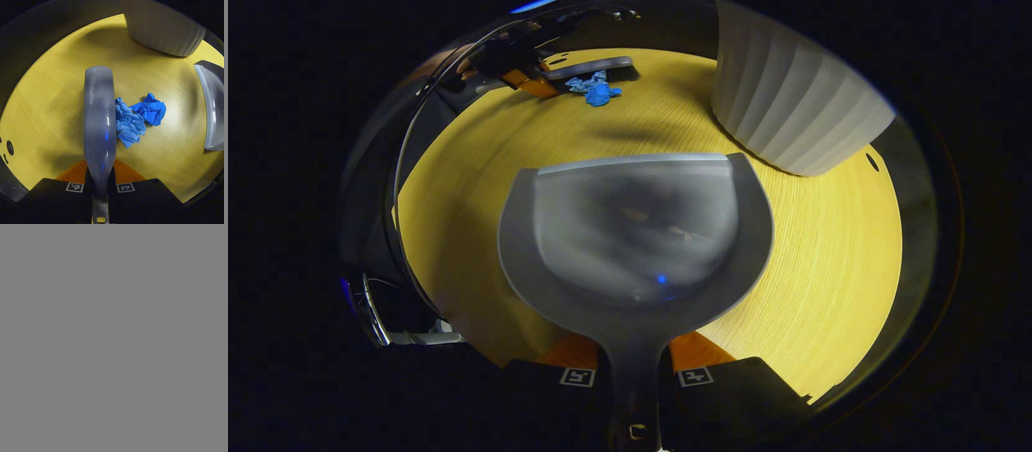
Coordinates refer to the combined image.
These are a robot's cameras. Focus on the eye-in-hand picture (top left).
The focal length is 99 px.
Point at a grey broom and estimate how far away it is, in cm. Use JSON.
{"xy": [99, 118], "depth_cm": 11.0}
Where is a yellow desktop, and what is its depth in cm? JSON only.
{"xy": [48, 106], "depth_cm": 18.4}
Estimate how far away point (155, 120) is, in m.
0.128
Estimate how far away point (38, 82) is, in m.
0.202
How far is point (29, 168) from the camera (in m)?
0.172
